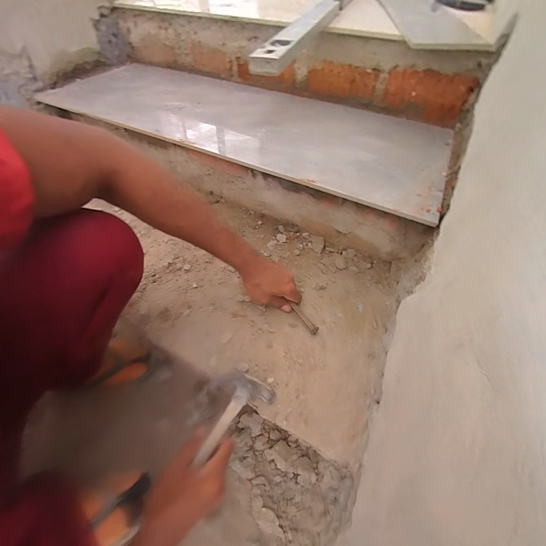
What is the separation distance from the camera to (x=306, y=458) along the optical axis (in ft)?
1.48

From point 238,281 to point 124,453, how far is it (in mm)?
409

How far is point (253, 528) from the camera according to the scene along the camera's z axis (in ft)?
1.32

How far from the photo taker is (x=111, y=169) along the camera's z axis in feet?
0.84

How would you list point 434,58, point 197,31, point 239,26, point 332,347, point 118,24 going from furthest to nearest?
point 118,24 > point 197,31 > point 239,26 > point 434,58 > point 332,347

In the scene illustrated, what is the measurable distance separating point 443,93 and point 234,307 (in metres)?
0.68

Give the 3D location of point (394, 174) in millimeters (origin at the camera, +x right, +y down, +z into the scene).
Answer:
(236, -192, 462)

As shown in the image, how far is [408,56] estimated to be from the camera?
0.51 metres

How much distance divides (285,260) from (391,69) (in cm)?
50.2

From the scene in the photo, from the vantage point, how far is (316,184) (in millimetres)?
449

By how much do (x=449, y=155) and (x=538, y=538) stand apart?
609 millimetres

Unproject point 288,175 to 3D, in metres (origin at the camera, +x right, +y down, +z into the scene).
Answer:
(0.031, -0.189, 0.461)

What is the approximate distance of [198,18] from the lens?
658mm

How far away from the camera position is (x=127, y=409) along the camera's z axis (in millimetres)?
519

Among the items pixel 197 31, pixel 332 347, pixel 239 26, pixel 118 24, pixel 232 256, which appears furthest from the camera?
pixel 118 24

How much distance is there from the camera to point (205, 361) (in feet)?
1.40

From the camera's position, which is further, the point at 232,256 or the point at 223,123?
the point at 223,123

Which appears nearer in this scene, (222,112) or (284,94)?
(222,112)

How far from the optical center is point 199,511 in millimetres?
305

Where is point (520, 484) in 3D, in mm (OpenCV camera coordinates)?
(110, 94, 105)

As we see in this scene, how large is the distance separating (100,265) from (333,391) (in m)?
0.38

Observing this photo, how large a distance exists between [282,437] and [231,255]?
377 mm

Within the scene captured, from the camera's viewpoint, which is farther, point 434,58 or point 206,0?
point 206,0
